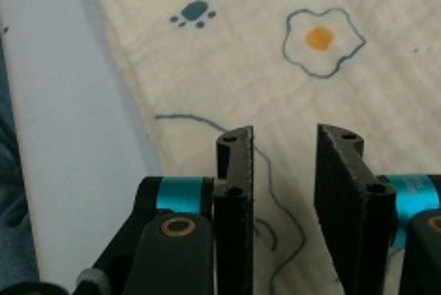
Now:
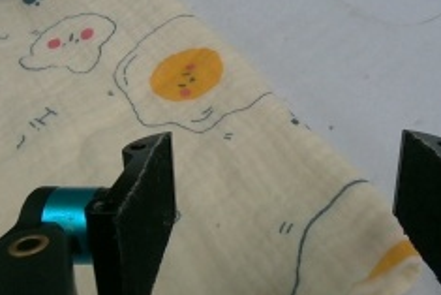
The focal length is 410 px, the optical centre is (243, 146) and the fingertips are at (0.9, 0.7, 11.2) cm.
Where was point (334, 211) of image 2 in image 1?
out of view
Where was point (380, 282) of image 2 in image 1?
out of view
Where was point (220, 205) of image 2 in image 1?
[417, 27]
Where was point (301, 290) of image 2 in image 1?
out of view
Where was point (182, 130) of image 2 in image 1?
out of view
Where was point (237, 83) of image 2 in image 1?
out of view
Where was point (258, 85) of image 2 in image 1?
out of view
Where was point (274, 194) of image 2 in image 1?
out of view
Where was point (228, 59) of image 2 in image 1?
out of view
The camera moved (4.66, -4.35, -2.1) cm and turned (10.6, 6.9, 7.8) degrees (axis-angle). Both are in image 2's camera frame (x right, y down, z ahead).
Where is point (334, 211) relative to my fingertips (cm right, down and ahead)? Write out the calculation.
Same point in image 1: out of view, so can't triangulate
Depth by eye ≈ 14.3 cm
Right of the camera = (x - centre x) × depth / focal length = (334 - 243) × 14.3 / 410 = 3.2 cm
Down from the camera = (y - centre y) × depth / focal length = (211 - 146) × 14.3 / 410 = 2.3 cm
Offset = (right, down, depth) - fingertips = (3.2, 2.3, 14.3) - (0.9, 0.7, 11.2) = (2.3, 1.6, 3.1) cm
Between the fingers? no
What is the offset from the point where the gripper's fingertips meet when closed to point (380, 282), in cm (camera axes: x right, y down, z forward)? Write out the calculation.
Same point in image 1: out of view, so can't triangulate
Depth by eye ≈ 12.5 cm
Right of the camera = (x - centre x) × depth / focal length = (380 - 243) × 12.5 / 410 = 4.2 cm
Down from the camera = (y - centre y) × depth / focal length = (282 - 146) × 12.5 / 410 = 4.1 cm
Offset = (right, down, depth) - fingertips = (4.2, 4.1, 12.5) - (0.9, 0.7, 11.2) = (3.3, 3.4, 1.3) cm
Between the fingers? no
